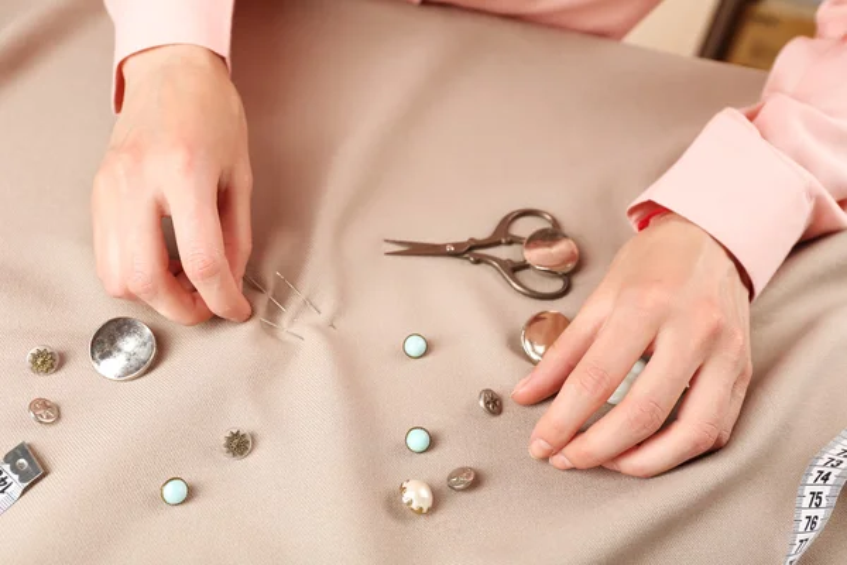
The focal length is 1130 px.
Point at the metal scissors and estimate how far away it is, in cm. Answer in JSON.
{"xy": [508, 264], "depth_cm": 53.2}
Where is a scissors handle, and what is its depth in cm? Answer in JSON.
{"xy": [514, 280], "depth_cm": 52.8}
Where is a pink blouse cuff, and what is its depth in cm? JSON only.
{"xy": [737, 195], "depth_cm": 51.8}
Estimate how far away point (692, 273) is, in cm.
49.2
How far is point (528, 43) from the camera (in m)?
0.63
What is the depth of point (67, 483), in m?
0.45
